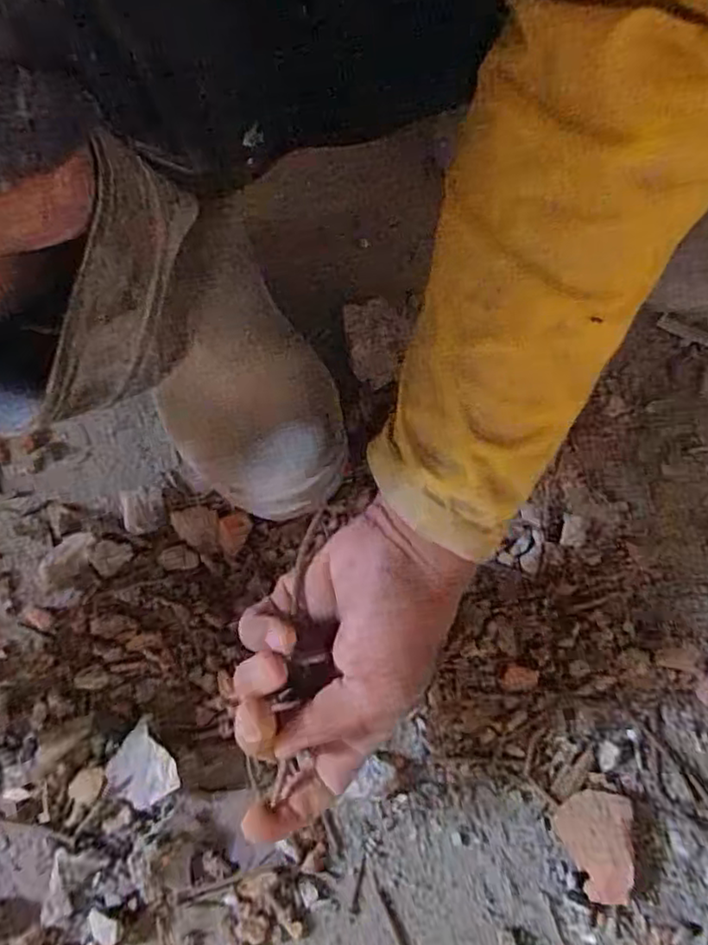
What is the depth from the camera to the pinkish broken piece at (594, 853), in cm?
33.9
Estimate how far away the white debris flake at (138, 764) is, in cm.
34.5
